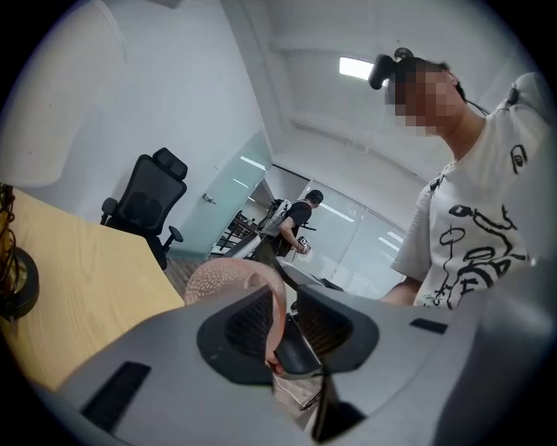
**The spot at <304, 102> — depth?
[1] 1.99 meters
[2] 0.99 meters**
1

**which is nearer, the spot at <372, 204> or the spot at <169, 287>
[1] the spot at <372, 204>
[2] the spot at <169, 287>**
2

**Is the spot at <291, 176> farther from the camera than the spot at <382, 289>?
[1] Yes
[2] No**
1

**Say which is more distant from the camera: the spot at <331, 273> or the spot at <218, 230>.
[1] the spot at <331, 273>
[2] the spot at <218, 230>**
2

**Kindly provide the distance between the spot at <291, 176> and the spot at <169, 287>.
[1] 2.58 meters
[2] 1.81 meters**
1

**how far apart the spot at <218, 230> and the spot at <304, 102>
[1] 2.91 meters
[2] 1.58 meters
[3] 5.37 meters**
1

